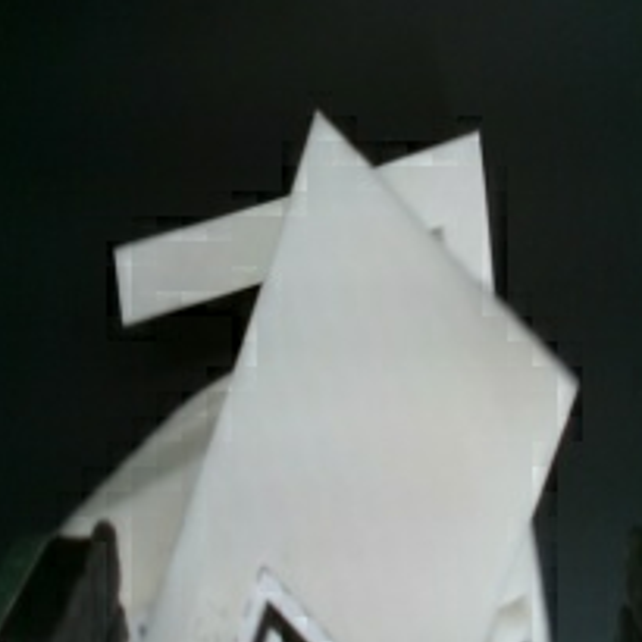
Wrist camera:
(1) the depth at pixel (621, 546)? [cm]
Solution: About 25.9 cm from the camera.
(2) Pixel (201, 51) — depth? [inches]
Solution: Around 10.1 in.
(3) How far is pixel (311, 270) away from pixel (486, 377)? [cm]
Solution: Around 3.5 cm.
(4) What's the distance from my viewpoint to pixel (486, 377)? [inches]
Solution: 3.6 in.
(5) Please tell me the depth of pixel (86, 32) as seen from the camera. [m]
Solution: Around 0.258 m.
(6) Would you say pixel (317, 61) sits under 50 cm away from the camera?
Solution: yes
